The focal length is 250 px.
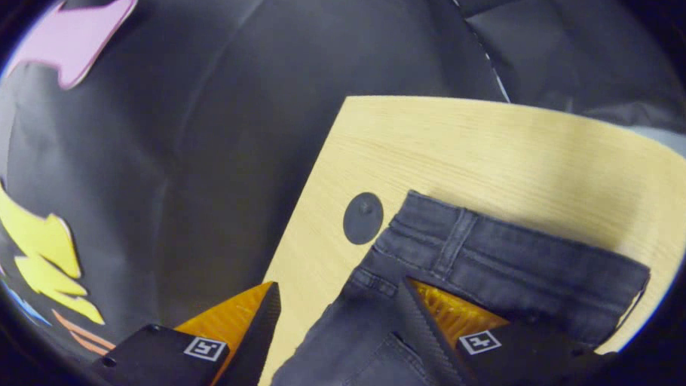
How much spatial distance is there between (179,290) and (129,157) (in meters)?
0.279

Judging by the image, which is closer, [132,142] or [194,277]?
[132,142]

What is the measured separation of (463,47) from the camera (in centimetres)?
41.5

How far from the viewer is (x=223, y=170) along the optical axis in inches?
12.77

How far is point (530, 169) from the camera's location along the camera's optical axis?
0.398 ft

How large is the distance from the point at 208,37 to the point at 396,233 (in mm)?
370

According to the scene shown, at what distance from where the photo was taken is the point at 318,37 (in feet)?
1.016

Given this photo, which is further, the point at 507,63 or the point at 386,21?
the point at 507,63

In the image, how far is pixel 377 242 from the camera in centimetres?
15.5

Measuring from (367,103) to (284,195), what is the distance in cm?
21.3

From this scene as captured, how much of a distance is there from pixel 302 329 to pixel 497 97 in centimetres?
77.6

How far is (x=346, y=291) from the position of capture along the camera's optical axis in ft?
0.532

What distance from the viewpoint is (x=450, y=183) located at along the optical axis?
17.2 centimetres

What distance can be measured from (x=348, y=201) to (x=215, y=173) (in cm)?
20.4

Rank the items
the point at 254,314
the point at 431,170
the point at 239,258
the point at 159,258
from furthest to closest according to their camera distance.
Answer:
the point at 239,258 → the point at 159,258 → the point at 431,170 → the point at 254,314

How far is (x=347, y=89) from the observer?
37.2 cm

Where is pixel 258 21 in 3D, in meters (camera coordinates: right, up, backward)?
(-0.126, 0.295, -0.262)

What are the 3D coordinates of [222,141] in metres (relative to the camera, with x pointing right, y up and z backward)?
(-0.173, 0.084, -0.310)

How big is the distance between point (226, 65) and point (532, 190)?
0.382m

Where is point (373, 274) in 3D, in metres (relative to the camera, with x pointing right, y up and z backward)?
(0.020, -0.061, -0.151)

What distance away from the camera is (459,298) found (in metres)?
0.103

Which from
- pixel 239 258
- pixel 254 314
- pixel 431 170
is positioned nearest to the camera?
pixel 254 314
